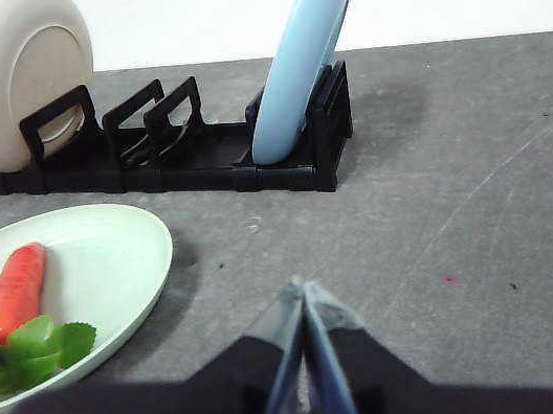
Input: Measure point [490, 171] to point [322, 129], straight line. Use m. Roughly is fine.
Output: Roughly 0.14m in a straight line.
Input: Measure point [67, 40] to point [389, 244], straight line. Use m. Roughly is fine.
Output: Roughly 0.38m in a straight line.
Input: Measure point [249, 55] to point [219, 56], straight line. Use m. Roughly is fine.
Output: Roughly 0.05m in a straight line.
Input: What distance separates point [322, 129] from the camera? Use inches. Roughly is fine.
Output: The depth is 15in.
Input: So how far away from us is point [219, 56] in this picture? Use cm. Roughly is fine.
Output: Approximately 81cm.
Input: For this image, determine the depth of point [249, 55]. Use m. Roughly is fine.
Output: About 0.80m.
